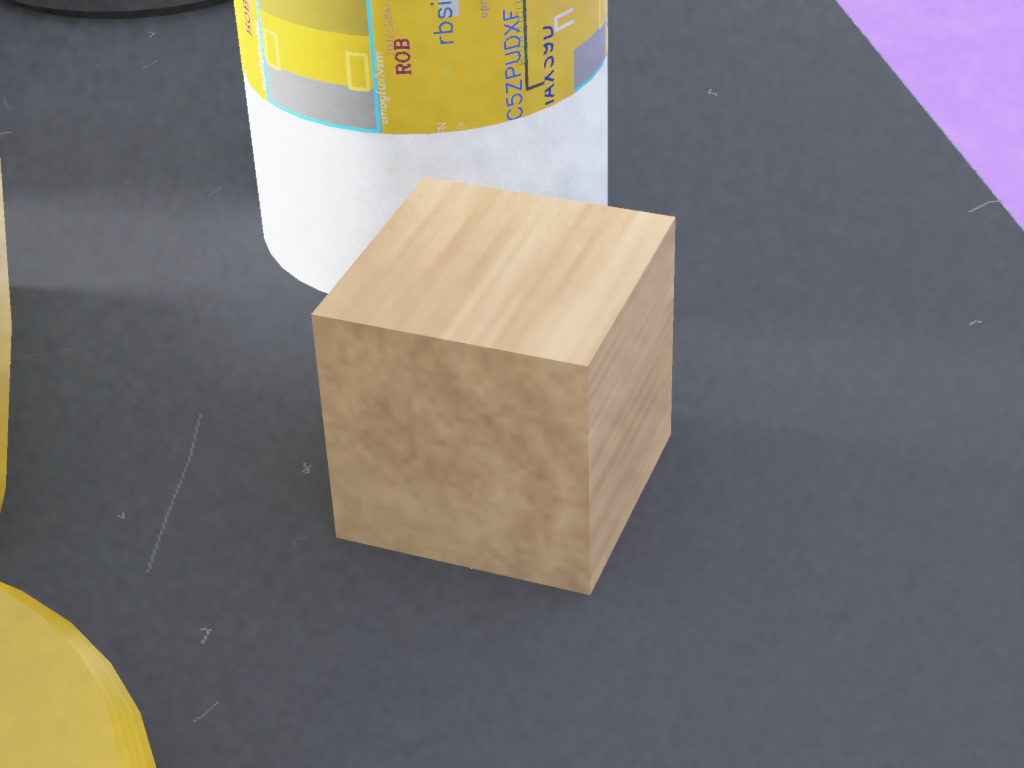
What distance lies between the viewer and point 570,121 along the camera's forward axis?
0.376m

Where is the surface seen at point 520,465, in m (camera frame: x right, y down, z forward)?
(0.001, 0.013, 0.302)

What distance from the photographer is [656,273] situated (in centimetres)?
31.5

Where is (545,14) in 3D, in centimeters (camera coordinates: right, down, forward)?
(0.6, -7.0, 35.7)

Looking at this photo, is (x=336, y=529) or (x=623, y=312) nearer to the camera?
(x=623, y=312)

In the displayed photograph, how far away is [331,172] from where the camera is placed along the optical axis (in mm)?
371

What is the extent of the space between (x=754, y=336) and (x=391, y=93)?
0.282 ft

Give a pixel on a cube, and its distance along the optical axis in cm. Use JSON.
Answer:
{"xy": [499, 380], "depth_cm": 29.3}

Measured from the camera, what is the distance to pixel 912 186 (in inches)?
16.48

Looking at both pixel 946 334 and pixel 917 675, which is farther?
pixel 946 334

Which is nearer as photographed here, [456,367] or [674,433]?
[456,367]

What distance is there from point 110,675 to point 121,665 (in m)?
0.049

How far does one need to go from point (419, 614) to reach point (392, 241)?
0.205 ft

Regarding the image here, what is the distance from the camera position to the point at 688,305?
0.383m

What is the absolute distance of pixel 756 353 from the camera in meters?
0.368

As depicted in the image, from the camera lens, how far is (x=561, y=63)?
1.201 feet

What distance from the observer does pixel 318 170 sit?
14.69 inches

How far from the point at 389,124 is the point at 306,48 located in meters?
0.021
